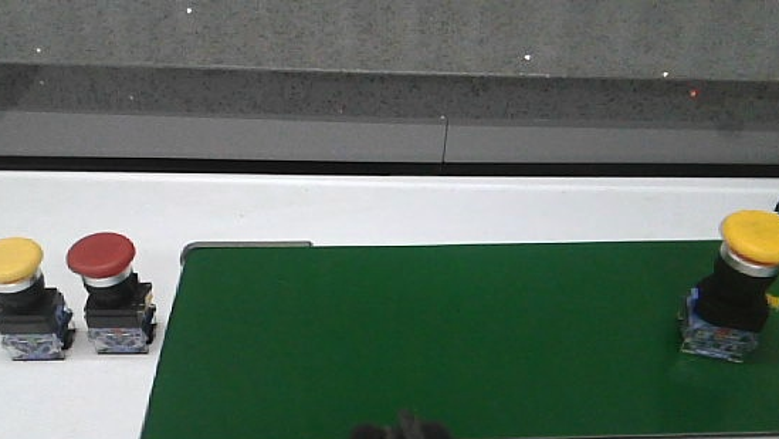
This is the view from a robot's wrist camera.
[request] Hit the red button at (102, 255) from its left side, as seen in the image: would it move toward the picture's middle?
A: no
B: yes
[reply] B
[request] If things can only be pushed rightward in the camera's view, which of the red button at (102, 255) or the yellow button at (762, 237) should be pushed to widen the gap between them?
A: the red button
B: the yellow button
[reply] B
